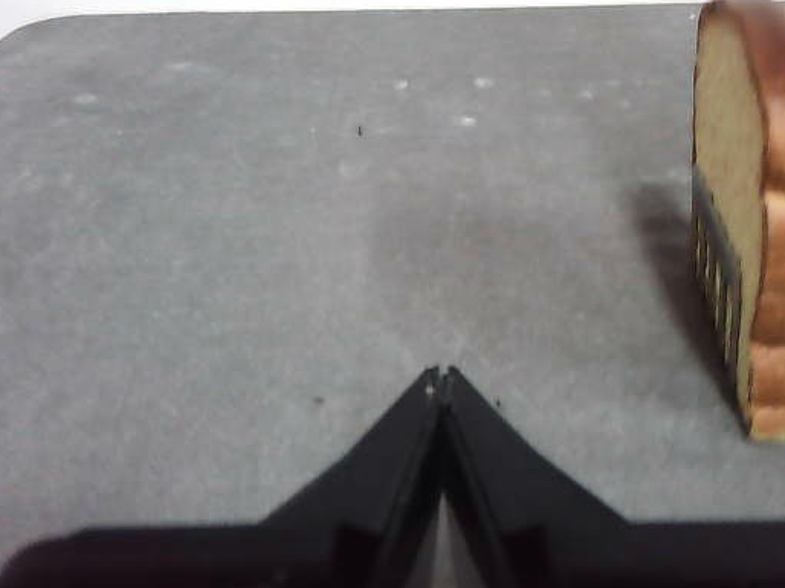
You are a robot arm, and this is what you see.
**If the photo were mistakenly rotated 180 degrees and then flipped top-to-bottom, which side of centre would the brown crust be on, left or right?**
left

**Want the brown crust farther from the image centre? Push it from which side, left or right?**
left

